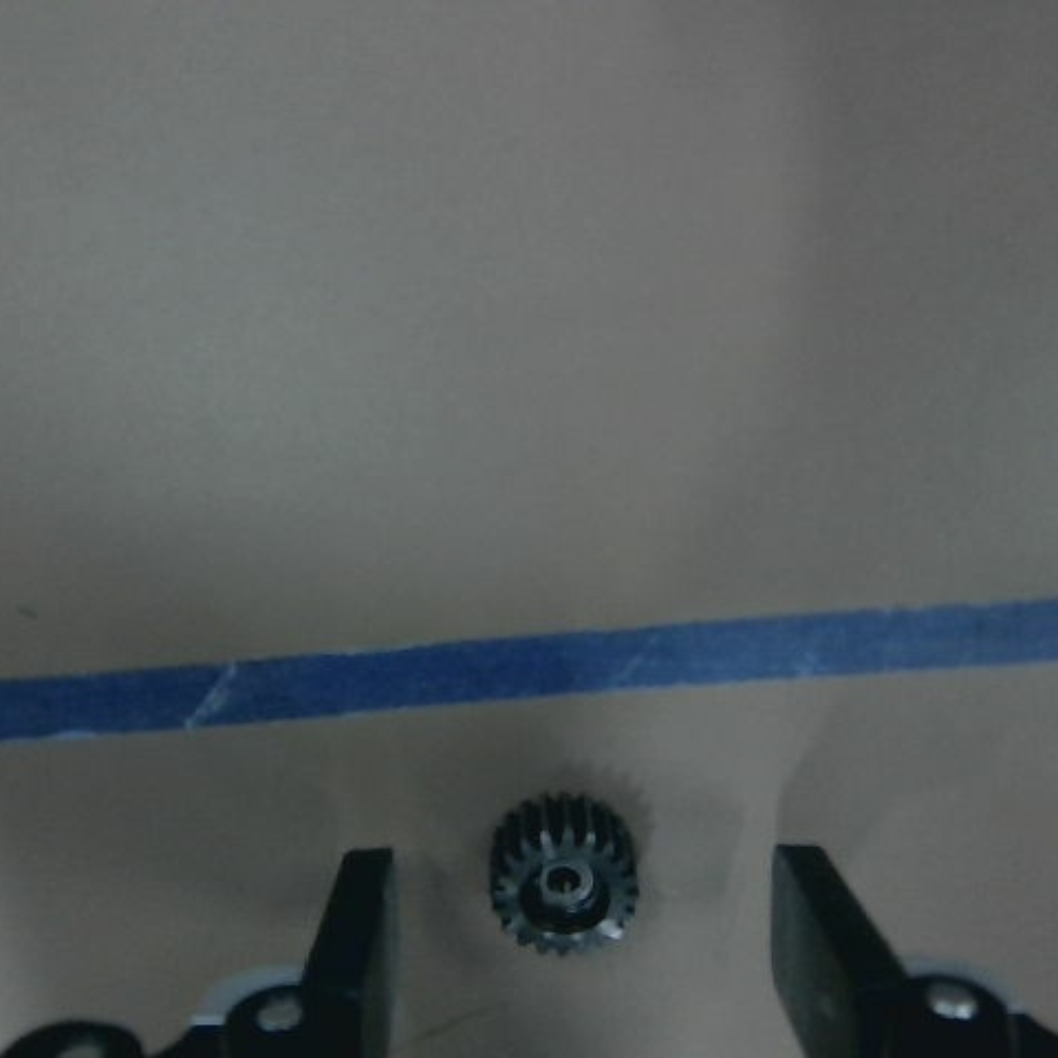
How wide is the small black gear at pixel <563, 849>, for grasping purposes?
approx. 2.2 cm
depth from camera for the small black gear at pixel <563, 849>
approx. 15.4 cm
